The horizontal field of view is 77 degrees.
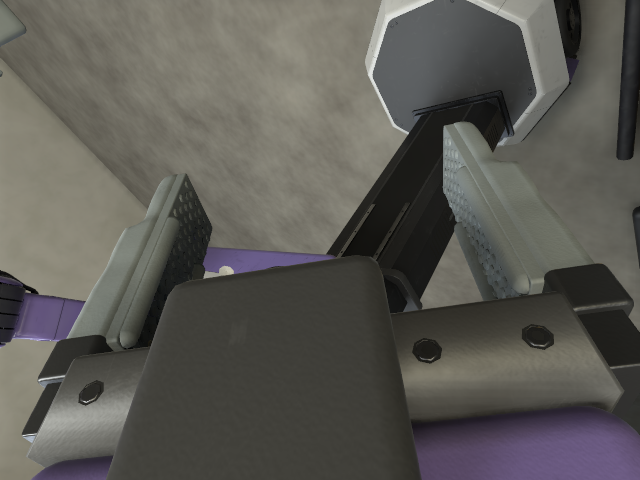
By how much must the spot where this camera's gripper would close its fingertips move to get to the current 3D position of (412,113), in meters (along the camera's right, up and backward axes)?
(0.262, 0.334, -0.986)

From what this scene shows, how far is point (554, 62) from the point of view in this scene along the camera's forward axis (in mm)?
905

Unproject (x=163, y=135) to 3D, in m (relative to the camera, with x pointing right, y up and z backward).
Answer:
(-0.989, 0.660, -2.556)

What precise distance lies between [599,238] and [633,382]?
164.8 cm

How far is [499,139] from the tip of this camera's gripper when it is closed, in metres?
0.973

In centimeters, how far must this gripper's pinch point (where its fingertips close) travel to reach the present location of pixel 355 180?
176.7

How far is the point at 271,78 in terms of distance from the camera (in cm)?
169.7

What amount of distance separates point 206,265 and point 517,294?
0.633m

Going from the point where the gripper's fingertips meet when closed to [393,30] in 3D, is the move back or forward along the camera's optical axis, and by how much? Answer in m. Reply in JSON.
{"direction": "forward", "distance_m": 0.846}

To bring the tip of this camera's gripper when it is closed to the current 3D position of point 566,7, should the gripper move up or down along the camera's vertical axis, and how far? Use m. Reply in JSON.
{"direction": "up", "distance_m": 0.511}

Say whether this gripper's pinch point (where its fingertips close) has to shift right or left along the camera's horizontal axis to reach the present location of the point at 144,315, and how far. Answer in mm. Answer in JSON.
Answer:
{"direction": "left", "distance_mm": 45}

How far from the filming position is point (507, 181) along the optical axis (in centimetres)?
11.1

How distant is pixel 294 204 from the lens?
2.340 meters

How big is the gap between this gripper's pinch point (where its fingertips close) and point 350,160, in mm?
1696

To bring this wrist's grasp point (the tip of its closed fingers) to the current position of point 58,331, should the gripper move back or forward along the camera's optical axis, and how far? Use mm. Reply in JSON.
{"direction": "forward", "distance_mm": 409}

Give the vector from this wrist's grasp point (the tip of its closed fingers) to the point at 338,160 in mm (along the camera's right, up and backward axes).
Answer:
(86, 342, -1700)

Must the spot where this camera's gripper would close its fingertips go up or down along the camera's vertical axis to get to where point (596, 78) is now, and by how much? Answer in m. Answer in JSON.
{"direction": "up", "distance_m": 0.406}

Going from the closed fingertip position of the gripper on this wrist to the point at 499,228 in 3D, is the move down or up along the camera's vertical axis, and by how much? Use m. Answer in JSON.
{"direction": "down", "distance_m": 0.020}

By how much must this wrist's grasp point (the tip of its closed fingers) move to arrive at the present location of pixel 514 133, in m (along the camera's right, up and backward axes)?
(0.498, 0.249, -0.877)

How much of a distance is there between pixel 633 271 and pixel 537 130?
0.671 meters
